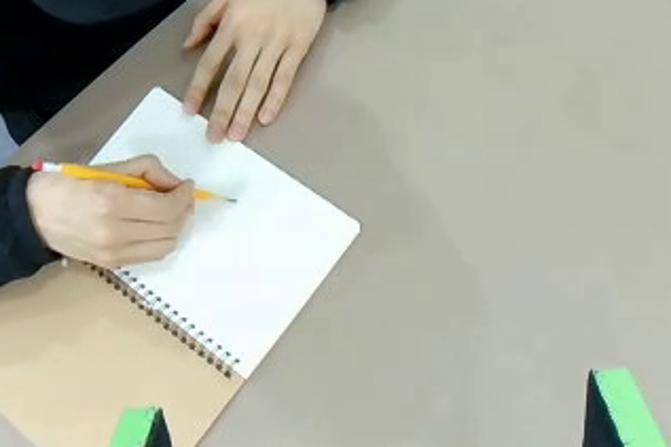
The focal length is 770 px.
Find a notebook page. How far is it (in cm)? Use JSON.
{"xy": [250, 261], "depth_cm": 56.6}
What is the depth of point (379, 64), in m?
0.615
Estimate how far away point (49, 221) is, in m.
0.529
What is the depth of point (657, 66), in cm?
59.2
